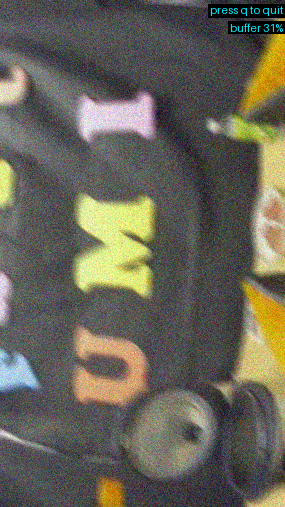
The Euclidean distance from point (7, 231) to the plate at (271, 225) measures 1.060 meters.
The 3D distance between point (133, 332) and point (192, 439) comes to 0.541 meters.
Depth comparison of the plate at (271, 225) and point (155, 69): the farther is point (155, 69).
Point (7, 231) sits 1.100 meters from the camera.
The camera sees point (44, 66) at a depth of 0.942 meters.
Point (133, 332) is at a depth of 1.055 meters.
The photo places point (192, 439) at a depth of 0.551 meters.
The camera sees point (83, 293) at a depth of 1.098 meters.
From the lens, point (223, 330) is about 1.017 meters away.
